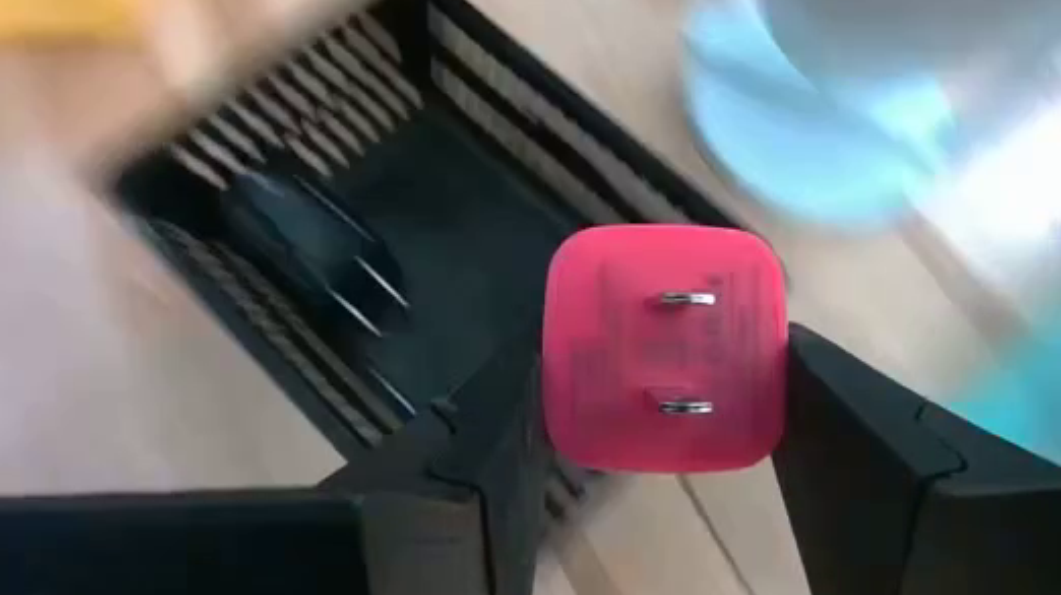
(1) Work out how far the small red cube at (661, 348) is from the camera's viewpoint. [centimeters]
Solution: It's roughly 9.0 cm from the lens.
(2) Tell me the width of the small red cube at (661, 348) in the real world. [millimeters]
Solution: 33 mm or so.
